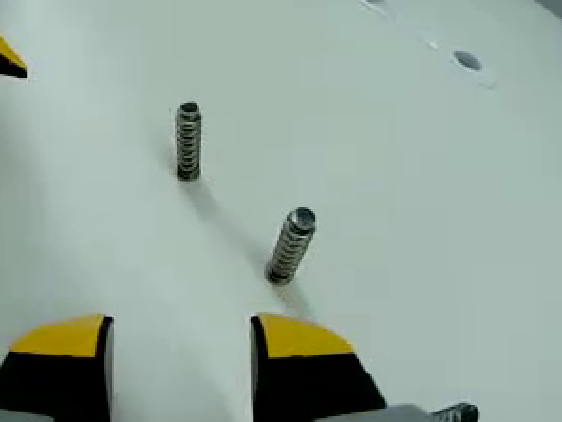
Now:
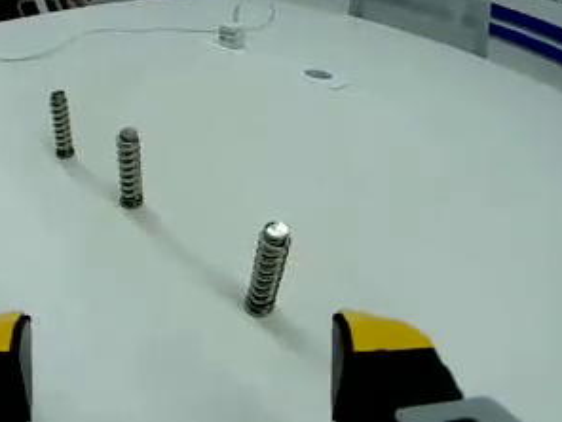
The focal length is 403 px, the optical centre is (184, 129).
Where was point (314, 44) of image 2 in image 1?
[453, 6]
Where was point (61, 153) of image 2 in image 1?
[180, 173]
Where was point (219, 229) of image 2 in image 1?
[376, 327]
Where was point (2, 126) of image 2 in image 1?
[96, 109]
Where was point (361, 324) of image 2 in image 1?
on the gripper
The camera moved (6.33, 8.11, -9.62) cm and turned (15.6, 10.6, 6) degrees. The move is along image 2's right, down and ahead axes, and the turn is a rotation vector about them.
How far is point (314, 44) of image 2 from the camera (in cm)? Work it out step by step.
In image 1: (453, 6)
Lens distortion: too large to triangulate
Depth by eye ~ 71.8 cm
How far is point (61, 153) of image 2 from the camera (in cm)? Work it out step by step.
In image 1: (180, 173)
Lens distortion: small
Corrected for the turn = (180, 173) rotated by (-15.6, -10.6, -6) degrees = (112, 297)
Shift in y = 297 - 153 = 144 px
Pixels from centre = 297 - 129 = 168 px
Depth = (focal length * move down - pixels from centre * move ahead) / shift = (403 * 8.11 - 168 * (-9.62)) / 144 = (3268.33 - (-1616.16)) / 144 = 4884.49 / 144 = 33.9 cm
